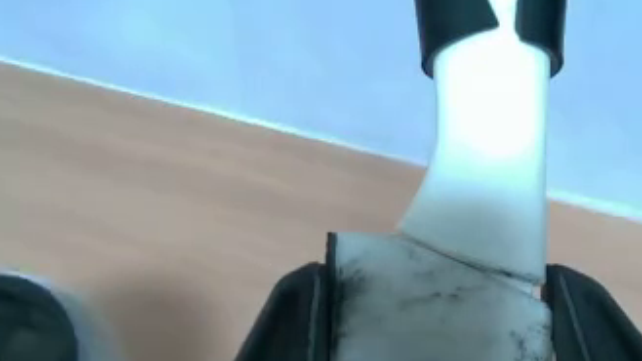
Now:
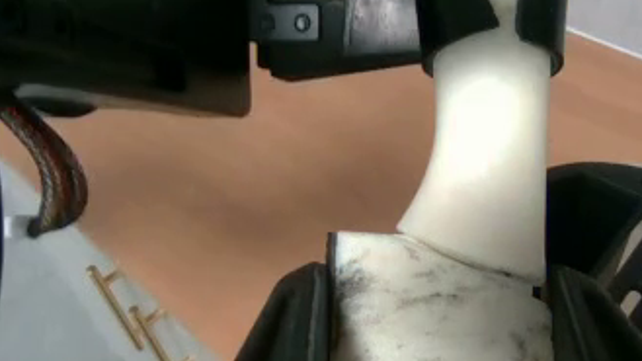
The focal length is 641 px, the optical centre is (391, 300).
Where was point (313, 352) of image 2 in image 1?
on the gripper
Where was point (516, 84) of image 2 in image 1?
moved
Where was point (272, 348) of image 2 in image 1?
on the gripper
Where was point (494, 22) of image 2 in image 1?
moved
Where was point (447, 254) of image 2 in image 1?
moved
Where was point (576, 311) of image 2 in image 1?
on the gripper
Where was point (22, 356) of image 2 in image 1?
out of view
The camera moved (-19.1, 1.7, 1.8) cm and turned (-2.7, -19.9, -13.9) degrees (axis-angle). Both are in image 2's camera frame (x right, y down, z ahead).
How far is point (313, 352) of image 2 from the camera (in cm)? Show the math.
Match in image 1: it moves with the camera, so can't triangulate
Depth ≈ 10.6 cm
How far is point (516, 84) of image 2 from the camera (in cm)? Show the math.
Match in image 1: it moved, so can't triangulate
Depth ≈ 12.3 cm
